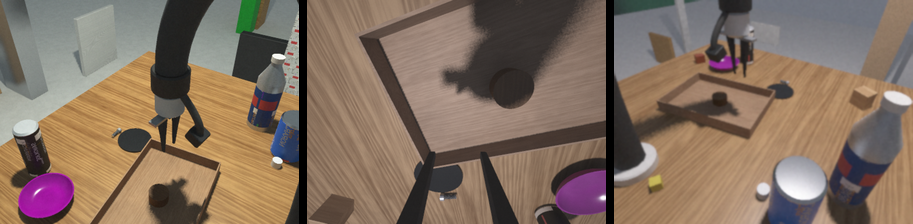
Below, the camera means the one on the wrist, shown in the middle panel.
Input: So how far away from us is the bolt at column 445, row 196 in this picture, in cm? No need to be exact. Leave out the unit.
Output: 25
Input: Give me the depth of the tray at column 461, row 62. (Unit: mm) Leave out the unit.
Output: 149
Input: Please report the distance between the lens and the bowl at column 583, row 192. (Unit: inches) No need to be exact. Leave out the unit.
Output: 9
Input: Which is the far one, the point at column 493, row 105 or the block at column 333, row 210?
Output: block at column 333, row 210
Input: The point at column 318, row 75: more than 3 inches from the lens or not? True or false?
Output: true
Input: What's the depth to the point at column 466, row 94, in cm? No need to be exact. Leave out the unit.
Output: 16
